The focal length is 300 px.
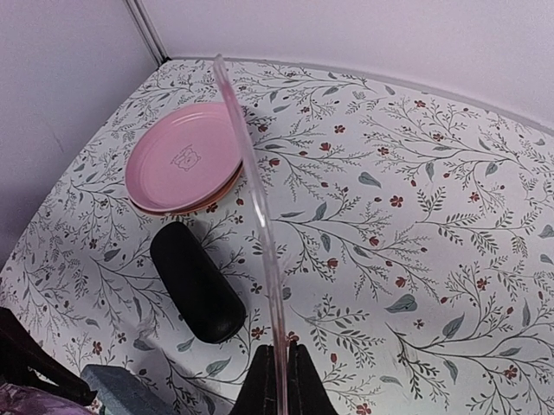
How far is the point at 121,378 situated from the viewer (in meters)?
0.233

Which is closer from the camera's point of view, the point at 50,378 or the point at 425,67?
the point at 50,378

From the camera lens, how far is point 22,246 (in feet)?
1.412

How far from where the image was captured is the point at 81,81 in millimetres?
541

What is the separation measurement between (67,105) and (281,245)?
592mm

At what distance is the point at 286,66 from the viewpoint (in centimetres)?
53.0

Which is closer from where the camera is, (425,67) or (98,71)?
(425,67)

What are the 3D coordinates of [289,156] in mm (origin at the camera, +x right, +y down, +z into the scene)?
(16, -67, 405)

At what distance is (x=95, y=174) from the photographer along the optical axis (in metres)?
0.480

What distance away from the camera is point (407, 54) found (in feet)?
1.384

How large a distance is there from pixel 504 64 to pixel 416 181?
26.4 centimetres

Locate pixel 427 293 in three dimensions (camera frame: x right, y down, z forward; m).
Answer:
(0.156, 0.092, 0.274)

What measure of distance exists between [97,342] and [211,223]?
22.7 centimetres

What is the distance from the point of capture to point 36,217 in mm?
462

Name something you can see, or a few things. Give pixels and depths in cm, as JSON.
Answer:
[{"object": "black oval case", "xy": [197, 293], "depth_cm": 29.0}]

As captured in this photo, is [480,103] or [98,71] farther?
[98,71]

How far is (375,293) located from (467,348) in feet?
0.389

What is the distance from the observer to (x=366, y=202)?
13.56 inches
